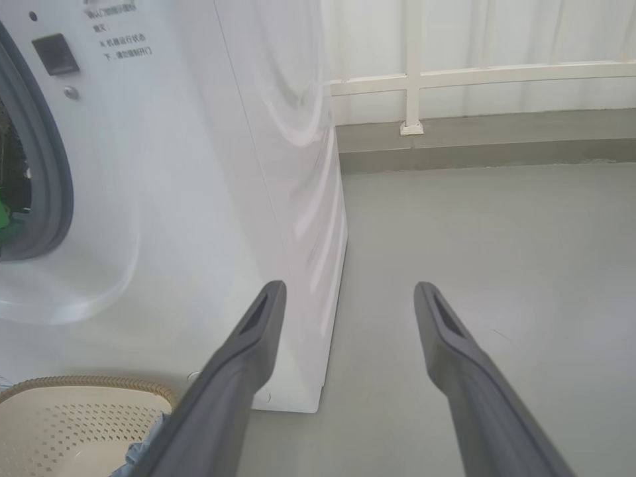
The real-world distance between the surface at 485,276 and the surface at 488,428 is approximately 0.65 m.
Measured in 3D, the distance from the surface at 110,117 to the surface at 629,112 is 1.45 m.
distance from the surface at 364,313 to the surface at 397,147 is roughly 0.63 m
